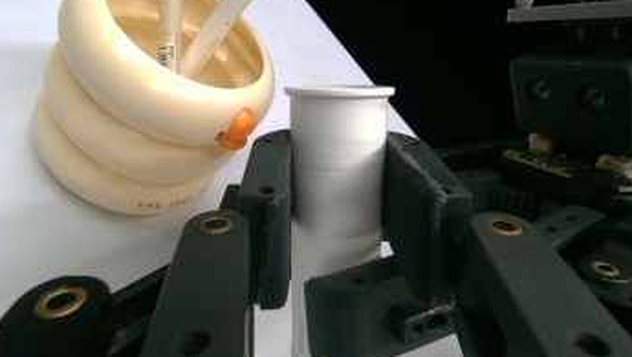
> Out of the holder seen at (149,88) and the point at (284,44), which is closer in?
The holder seen at (149,88).
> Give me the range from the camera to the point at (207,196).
25.9 cm.
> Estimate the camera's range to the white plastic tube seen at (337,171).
9.0 cm.
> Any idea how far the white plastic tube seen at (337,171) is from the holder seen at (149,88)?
9.7 cm.
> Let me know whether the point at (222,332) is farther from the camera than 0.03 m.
Yes.
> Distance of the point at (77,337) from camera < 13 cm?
Yes.
